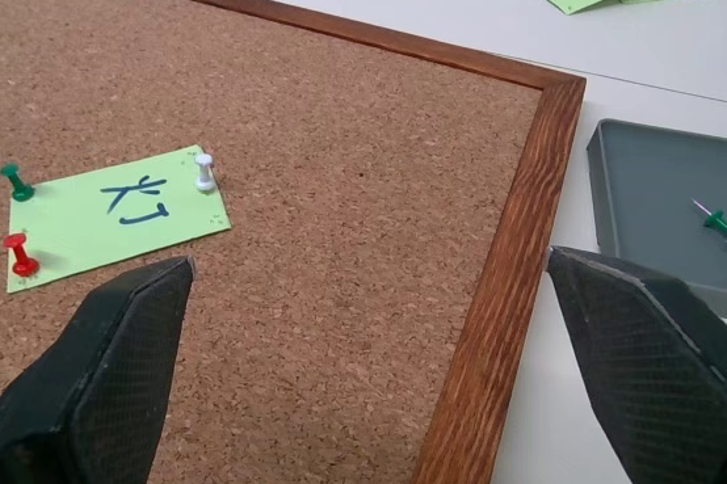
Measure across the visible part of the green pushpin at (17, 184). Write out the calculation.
Actual span ≈ 1.5 cm
Opposite edges: (3, 165), (28, 199)
Span in pixels = √((28 - 3)² + (199 - 165)²) = 42 px
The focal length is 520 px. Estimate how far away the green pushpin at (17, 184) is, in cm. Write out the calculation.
Depth = focal length × actual span / span in pixels = 520 × 1.5 / 42 = 18.6 cm
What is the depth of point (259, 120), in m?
0.226
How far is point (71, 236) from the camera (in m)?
0.179
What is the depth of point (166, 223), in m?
0.184
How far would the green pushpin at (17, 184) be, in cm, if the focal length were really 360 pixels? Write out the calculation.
Depth = focal length × actual span / span in pixels = 360 × 1.5 / 42 = 12.9 cm
